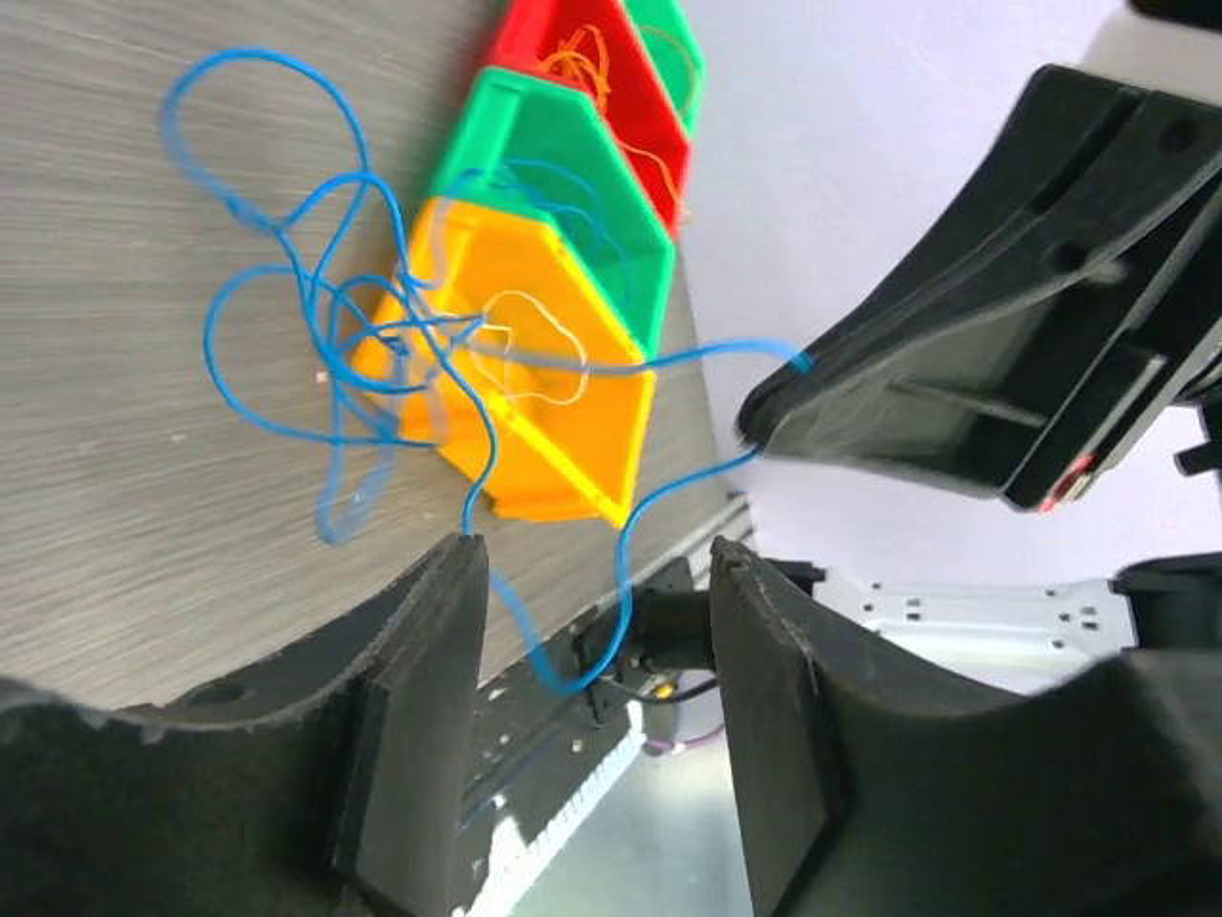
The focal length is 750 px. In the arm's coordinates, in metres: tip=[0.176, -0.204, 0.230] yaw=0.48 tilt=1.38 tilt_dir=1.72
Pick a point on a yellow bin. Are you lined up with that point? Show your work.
Yellow bin: pixel (524, 297)
Where the gripper would land, going straight down: (50, 615)
Error right in the image ~ 0.190 m
Error up in the image ~ 0.202 m
Image right, in the arm's axes = (cos(yaw), sin(yaw)) = (cos(0.48), sin(0.48)) = (0.887, 0.462)
Image up, in the arm's axes = (-sin(yaw), cos(yaw)) = (-0.462, 0.887)
Move = error right * image right + error up * image up = 0.190 * (0.887, 0.462) + 0.202 * (-0.462, 0.887) = (0.075, 0.267) m
Goal = tip + move = (0.176, -0.204) + (0.075, 0.267) = (0.251, 0.063) m
Distance to move = sqrt(0.075**2 + 0.267**2) = 0.277 m
Lined up (within 0.02 m)? 0.277 >= 0.02, so no
